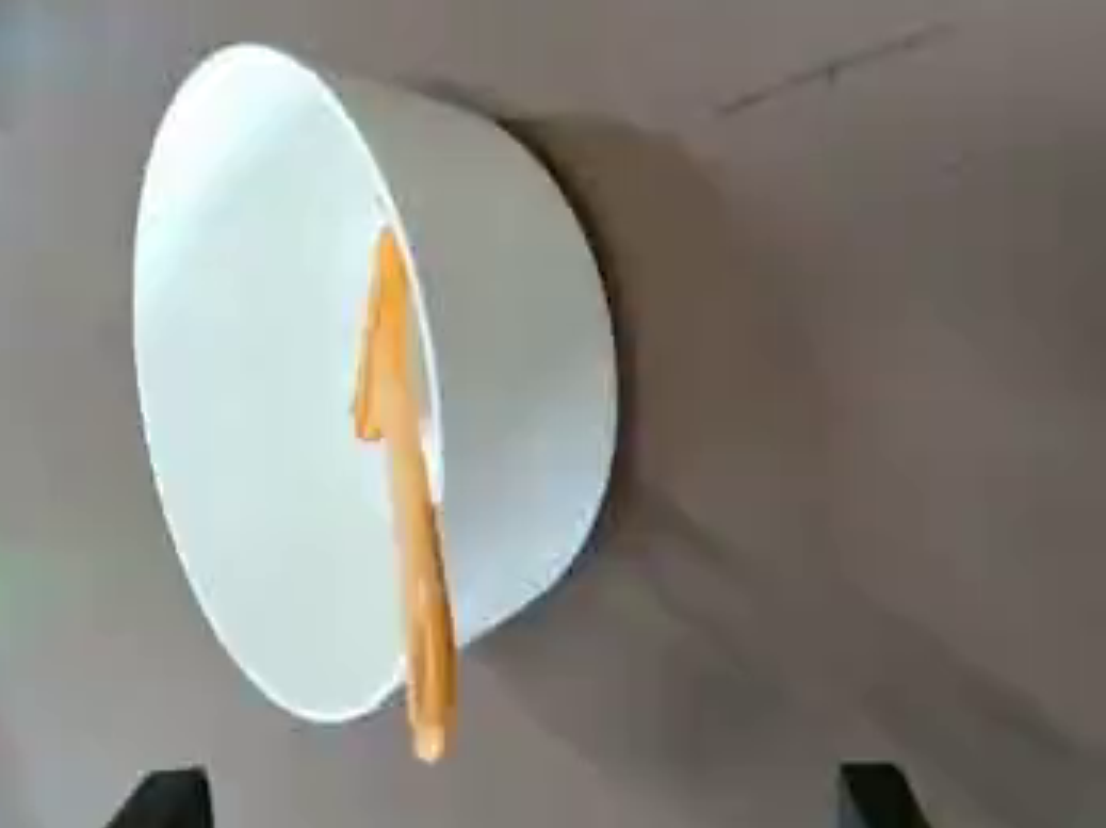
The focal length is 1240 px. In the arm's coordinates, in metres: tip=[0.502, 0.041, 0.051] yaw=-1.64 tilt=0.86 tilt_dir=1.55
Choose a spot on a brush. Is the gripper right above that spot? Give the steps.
Brush: pixel (410, 509)
Spot straight below the gripper: (820, 671)
Offset right in the picture ≈ -0.037 m
Offset up in the picture ≈ 0.027 m
Picture right, in the arm's axes = (cos(yaw), sin(yaw)) = (cos(-1.64), sin(-1.64)) = (-0.069, -0.998)
Picture up, in the arm's axes = (-sin(yaw), cos(yaw)) = (0.998, -0.069)
Move = offset right × picture right + offset up × picture up = -0.037 × (-0.069, -0.998) + 0.027 × (0.998, -0.069) = (0.029, 0.035) m
New position = tip + move = (0.502, 0.041) + (0.029, 0.035) = (0.531, 0.076) m
Length of the move = √(0.029² + 0.035²) = 0.045 m
Lined up (within 0.02 m)? 0.045 ≥ 0.02, so no
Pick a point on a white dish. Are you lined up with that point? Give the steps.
White dish: pixel (263, 382)
Spot straight below the gripper: (820, 671)
Offset right in the picture ≈ -0.128 m
Offset up in the picture ≈ 0.032 m
Picture right, in the arm's axes = (cos(yaw), sin(yaw)) = (cos(-1.64), sin(-1.64)) = (-0.069, -0.998)
Picture up, in the arm's axes = (-sin(yaw), cos(yaw)) = (0.998, -0.069)
Move = offset right × picture right + offset up × picture up = -0.128 × (-0.069, -0.998) + 0.032 × (0.998, -0.069) = (0.041, 0.126) m
New position = tip + move = (0.502, 0.041) + (0.041, 0.126) = (0.543, 0.167) m
Length of the move = √(0.041² + 0.126²) = 0.133 m
Lined up (within 0.02 m)? 0.133 ≥ 0.02, so no
